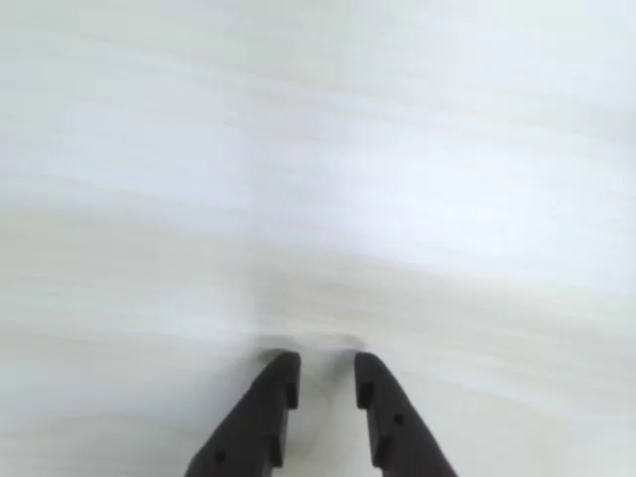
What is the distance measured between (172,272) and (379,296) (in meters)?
0.075

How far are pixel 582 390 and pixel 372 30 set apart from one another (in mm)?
153

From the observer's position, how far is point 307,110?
12.3cm

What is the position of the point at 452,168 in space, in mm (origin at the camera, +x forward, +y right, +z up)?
(125, 59, 33)

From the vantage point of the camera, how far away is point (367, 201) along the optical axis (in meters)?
0.124

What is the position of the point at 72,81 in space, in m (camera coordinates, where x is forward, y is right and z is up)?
(0.121, -0.076, 0.063)

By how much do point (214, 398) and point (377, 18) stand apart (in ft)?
0.483

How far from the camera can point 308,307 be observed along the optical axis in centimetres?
12.4

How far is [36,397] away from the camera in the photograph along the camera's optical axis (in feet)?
0.401

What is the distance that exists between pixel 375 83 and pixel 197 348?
0.373 ft

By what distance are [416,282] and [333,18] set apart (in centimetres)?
9.9

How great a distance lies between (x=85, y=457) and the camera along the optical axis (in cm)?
12.4

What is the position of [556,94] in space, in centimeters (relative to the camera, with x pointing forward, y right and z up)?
(12.6, 9.7, 6.1)

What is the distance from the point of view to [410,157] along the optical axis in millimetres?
124

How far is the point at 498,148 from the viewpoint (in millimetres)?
125

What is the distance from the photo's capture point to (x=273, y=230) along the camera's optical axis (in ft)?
0.405

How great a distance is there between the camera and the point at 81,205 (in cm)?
12.1

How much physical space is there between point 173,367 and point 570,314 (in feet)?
0.478
